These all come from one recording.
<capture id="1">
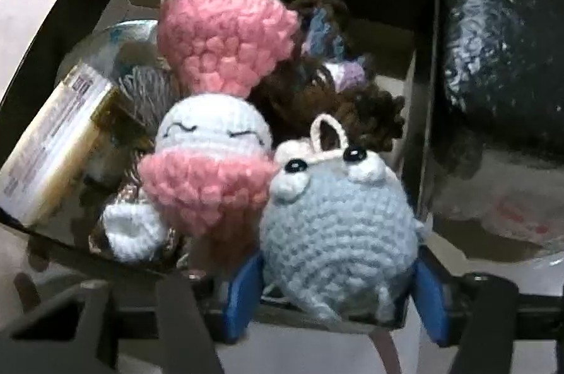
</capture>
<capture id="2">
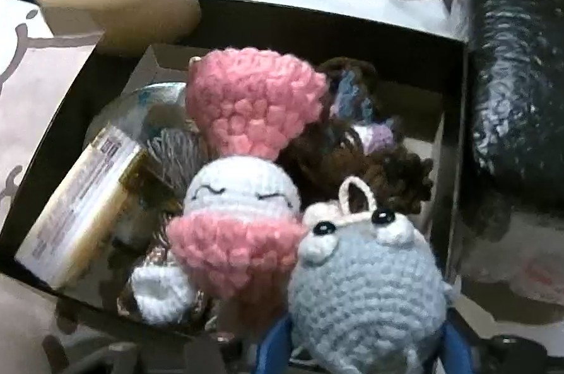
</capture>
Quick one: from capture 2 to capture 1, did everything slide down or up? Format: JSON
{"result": "up"}
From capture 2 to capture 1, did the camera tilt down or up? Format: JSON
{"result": "down"}
